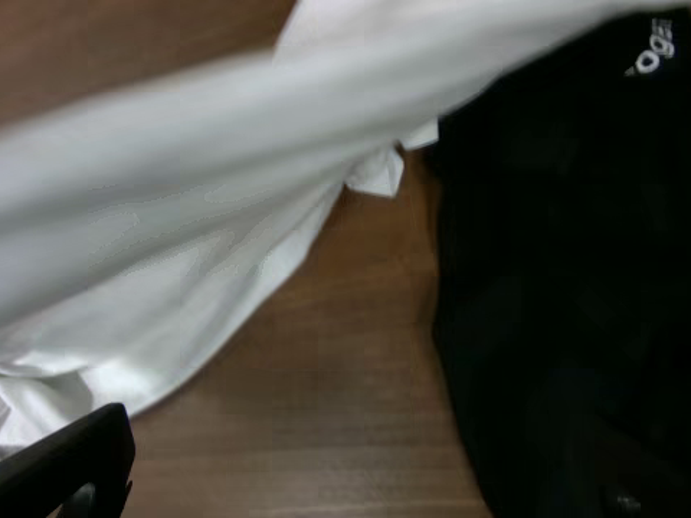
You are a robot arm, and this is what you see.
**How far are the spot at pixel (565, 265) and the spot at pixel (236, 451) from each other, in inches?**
8.5 inches

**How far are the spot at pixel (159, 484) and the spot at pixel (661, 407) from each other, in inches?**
11.6 inches

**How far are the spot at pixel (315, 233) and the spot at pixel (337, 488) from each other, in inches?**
5.8 inches

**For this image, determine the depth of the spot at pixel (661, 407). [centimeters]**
20.1 centimeters

